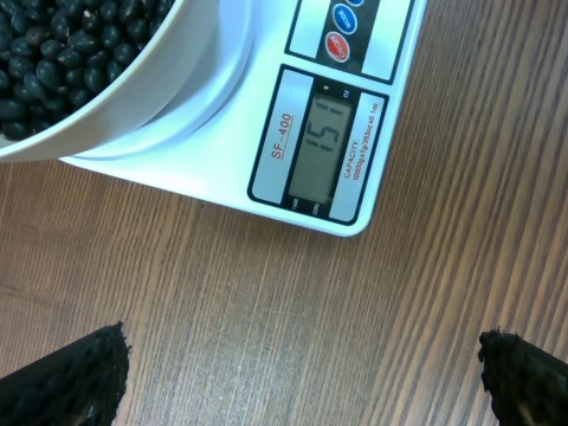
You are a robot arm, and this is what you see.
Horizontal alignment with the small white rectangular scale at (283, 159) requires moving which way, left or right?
left
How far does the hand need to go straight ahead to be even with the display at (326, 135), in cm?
11.5 cm
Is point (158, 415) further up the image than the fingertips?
no
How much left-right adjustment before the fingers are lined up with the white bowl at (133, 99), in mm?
left 54 mm
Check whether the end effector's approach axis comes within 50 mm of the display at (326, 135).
yes
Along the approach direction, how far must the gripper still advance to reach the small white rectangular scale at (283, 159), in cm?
10.9 cm
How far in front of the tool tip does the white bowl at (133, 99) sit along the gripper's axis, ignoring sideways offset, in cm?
4.8 cm
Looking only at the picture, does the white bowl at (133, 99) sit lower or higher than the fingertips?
higher
